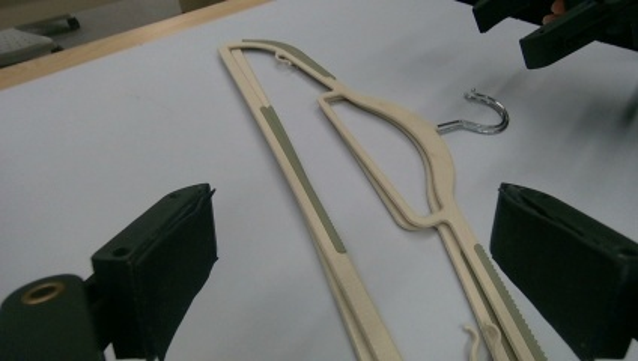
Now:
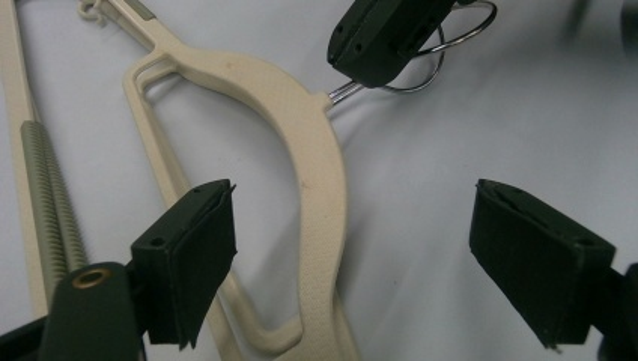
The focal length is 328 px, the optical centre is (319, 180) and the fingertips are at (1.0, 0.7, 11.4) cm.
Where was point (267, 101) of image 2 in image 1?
[406, 123]
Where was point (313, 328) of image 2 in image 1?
[447, 206]
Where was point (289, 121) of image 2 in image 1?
[422, 129]
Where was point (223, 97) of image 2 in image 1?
[375, 115]
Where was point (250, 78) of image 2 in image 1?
[394, 112]
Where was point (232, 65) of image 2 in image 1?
[382, 104]
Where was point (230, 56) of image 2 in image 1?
[380, 100]
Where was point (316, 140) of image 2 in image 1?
[438, 142]
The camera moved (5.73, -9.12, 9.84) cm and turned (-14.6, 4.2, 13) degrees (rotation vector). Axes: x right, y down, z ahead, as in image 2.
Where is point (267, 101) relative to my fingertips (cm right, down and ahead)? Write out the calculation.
Same point in image 1: (406, 123)
Lens distortion: small
Without the rotation = (406, 123) rotated by (14.6, -4.2, -13) degrees = (361, 16)
Disparity in x = 361 - 267 = 94 px
Pixels from centre = 361 - 319 = 42 px
Depth = (focal length * move right - pixels from centre * move ahead) / disparity = (328 * 5.73 - 42 * 9.84) / 94 = (1879.44 - 413.28) / 94 = 1466.16 / 94 = 15.6 cm
Right of the camera = (x - centre x) * depth / focal length = (267 - 319) * 15.6 / 328 = -2.5 cm
Down from the camera = (y - centre y) * depth / focal length = (101 - 180) * 15.6 / 328 = -3.8 cm
From the fingertips = (right, down, depth) - fingertips = (-2.5, -3.8, 15.6) - (1.0, 0.7, 11.4) = (-3.5, -4.5, 4.2) cm
Between the fingers? no
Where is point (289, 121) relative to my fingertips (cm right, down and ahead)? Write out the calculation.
Same point in image 1: (422, 129)
Lens distortion: small
Without the rotation = (422, 129) rotated by (14.6, -4.2, -13) degrees = (379, 19)
Disparity in y = 19 - 121 = -102 px
Pixels from centre = 19 - 180 = -161 px
Depth = (focal length * move down - pixels from centre * move ahead) / disparity = (328 * (-9.12) - (-161) * 9.84) / (-102) = (-2991.36 - (-1584.24)) / (-102) = -1407.12 / (-102) = 13.8 cm
Right of the camera = (x - centre x) * depth / focal length = (289 - 319) * 13.8 / 328 = -1.3 cm
Down from the camera = (y - centre y) * depth / focal length = (121 - 180) * 13.8 / 328 = -2.5 cm
From the fingertips = (right, down, depth) - fingertips = (-1.3, -2.5, 13.8) - (1.0, 0.7, 11.4) = (-2.3, -3.2, 2.4) cm
Between the fingers? no
